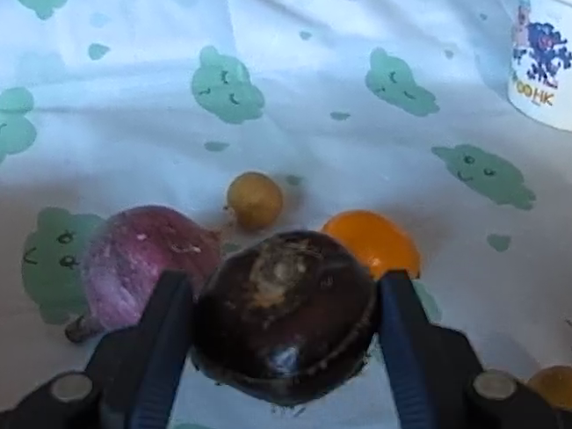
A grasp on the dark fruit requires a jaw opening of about 3.9 centimetres.
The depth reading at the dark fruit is 10.7 centimetres.
